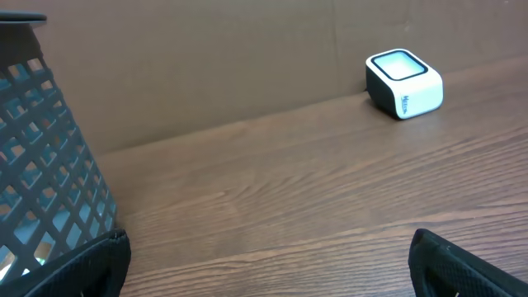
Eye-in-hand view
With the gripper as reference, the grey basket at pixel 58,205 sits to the left.
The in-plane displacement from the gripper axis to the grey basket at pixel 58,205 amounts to 0.182 m left and 0.076 m down.
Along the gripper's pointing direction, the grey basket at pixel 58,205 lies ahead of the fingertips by 0.117 m.
